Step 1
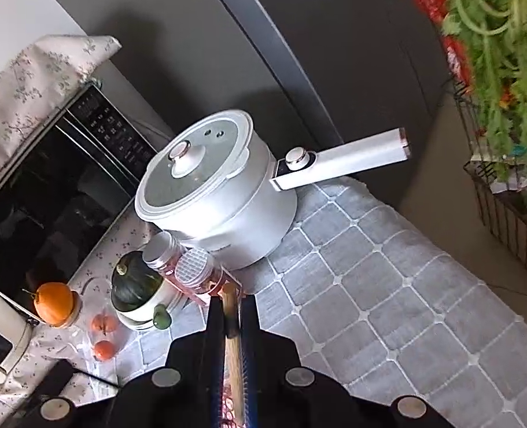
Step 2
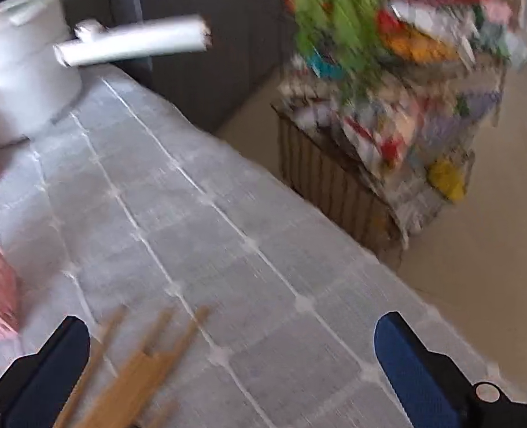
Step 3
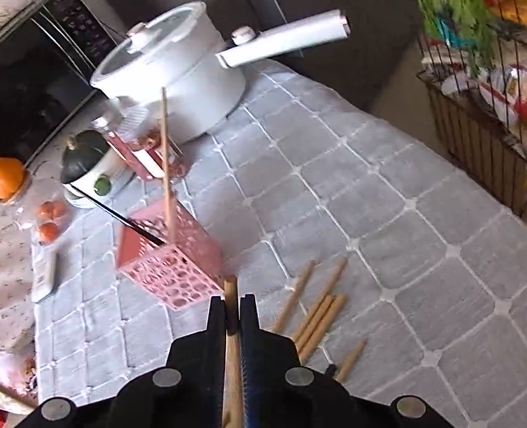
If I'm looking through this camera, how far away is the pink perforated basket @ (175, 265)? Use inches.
13.2 inches

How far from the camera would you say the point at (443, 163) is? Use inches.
13.8 inches

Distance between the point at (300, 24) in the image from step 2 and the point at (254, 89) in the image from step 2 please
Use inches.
29.3 inches

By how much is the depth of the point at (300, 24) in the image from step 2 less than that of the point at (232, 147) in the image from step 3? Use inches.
8.8 inches

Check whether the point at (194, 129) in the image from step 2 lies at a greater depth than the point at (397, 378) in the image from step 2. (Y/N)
Y

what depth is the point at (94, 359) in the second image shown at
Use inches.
8.9 inches

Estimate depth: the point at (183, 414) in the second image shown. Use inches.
7.9 inches

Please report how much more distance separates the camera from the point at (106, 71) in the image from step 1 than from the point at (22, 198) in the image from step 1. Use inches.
13.9 inches

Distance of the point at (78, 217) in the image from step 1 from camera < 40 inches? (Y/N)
Y

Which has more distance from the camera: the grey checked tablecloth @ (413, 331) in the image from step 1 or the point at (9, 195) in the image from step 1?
The point at (9, 195) in the image from step 1

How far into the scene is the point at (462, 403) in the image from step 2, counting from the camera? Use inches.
2.5 inches

